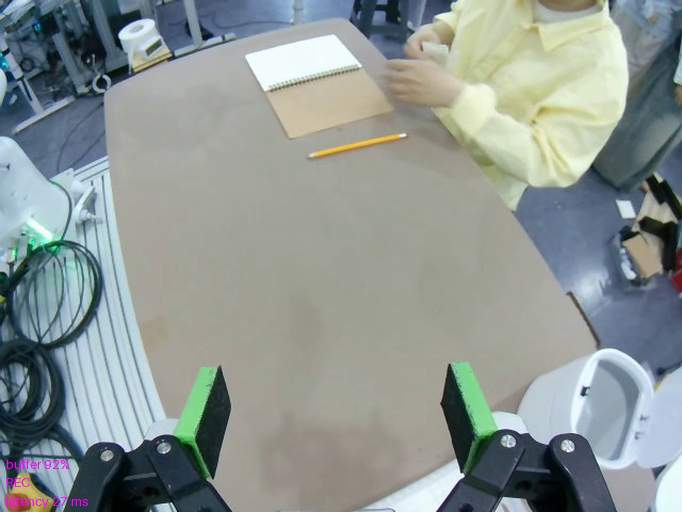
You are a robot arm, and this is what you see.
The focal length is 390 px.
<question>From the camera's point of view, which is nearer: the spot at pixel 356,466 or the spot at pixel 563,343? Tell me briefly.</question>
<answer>Closer: the spot at pixel 356,466</answer>
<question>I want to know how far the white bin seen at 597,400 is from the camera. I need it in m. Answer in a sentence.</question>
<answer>I'd estimate 0.419 metres.</answer>
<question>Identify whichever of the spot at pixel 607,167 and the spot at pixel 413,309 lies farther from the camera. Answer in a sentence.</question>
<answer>The spot at pixel 607,167 is deeper.</answer>
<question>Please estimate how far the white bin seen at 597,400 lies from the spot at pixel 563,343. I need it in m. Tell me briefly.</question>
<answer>About 0.108 metres.</answer>
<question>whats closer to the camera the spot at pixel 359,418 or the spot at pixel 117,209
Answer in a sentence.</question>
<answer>The spot at pixel 359,418 is closest.</answer>
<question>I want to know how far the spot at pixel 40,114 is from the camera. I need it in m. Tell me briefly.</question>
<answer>Depth: 1.807 metres.</answer>
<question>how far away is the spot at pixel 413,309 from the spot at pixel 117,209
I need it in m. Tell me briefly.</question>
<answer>About 0.487 metres.</answer>
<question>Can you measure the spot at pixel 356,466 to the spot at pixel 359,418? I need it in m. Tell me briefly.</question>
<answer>Roughly 0.060 metres.</answer>
